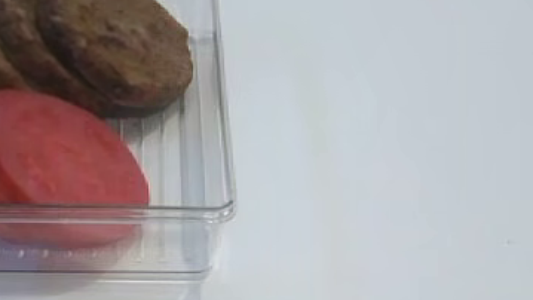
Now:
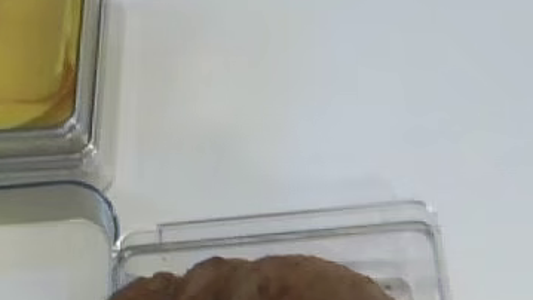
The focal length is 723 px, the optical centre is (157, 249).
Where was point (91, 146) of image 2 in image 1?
out of view
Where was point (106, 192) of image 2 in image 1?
out of view
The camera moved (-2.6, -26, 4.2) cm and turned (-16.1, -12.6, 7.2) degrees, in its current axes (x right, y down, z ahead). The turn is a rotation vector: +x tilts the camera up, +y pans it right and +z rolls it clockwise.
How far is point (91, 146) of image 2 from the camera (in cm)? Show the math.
In image 1: out of view, so can't triangulate
Estimated depth ≈ 34.1 cm
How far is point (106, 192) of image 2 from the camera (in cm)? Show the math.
In image 1: out of view, so can't triangulate
Estimated depth ≈ 37.7 cm
